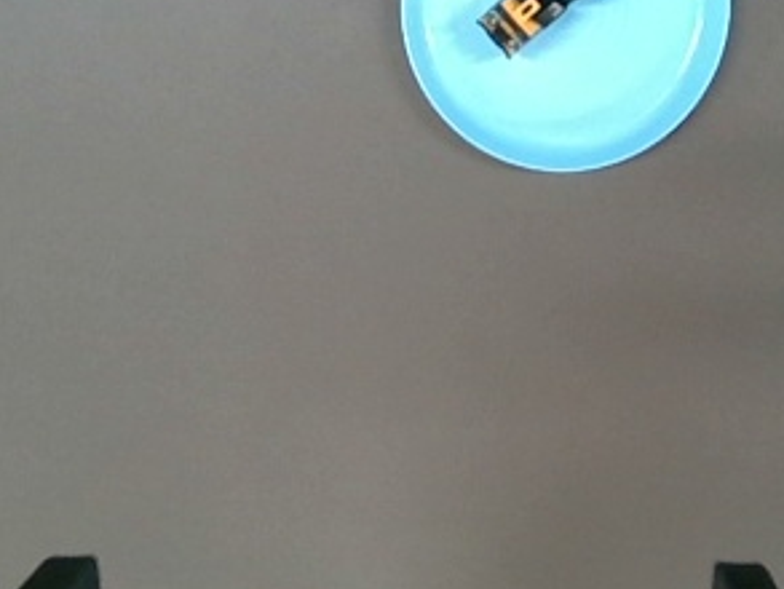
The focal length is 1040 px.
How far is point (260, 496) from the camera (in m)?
0.670
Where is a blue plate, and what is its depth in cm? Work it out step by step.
Location: (627, 62)
Opposite edges: (402, 4), (729, 4)
Size in the image = 729 - 402 = 327 px
True size ≈ 18.4 cm
Distance = focal length × true size / size in the image = 1040 × 18.4 / 327 = 58.5 cm
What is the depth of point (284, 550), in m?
0.677
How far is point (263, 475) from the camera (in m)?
0.667
